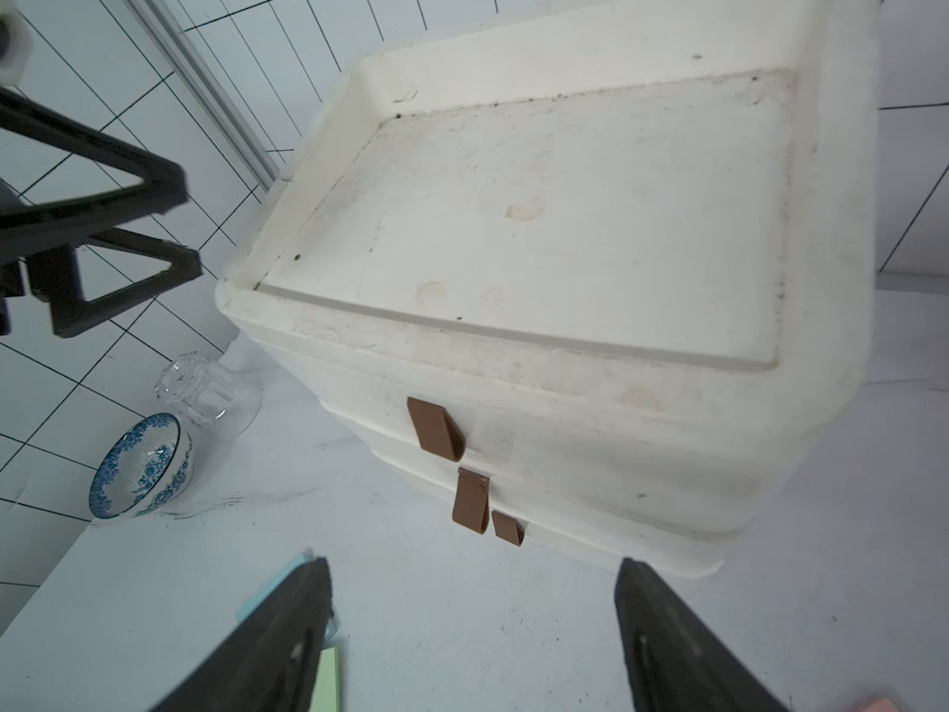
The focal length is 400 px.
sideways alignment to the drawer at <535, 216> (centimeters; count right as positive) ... 2.7
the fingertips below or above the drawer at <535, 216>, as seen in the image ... below
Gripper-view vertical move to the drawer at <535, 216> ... up
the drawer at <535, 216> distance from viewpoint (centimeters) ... 18.2
